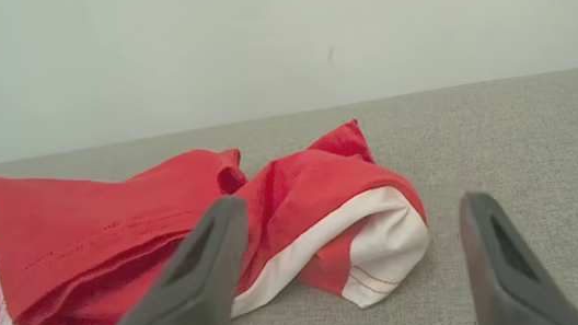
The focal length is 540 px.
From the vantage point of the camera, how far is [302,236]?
9.35 inches

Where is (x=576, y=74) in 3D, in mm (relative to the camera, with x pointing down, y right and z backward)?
(-72, 229, -399)

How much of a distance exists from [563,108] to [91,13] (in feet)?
1.741

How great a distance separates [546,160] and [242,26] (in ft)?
1.346

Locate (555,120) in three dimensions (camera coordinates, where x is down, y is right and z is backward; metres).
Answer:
(-0.029, 0.177, -0.333)

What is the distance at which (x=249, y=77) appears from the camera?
2.121 ft

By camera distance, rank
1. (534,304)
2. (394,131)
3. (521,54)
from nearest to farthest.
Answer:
1. (534,304)
2. (394,131)
3. (521,54)

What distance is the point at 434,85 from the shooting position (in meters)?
0.597

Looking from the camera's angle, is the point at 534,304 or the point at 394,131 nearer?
the point at 534,304

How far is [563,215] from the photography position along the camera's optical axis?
0.251m

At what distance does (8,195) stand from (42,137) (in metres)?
0.501

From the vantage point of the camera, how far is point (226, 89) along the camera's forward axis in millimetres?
661

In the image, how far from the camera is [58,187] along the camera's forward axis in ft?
0.971

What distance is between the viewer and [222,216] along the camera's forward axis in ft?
0.338

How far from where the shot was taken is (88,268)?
24.6cm

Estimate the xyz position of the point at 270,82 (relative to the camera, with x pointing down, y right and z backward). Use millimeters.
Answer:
(-95, -19, -644)

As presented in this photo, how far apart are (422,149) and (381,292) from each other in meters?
0.140

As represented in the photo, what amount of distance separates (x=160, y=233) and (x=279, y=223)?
0.187ft

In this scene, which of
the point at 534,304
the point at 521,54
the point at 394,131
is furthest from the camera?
the point at 521,54

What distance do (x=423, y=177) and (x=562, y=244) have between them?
9.8 cm

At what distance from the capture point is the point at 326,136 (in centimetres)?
31.7
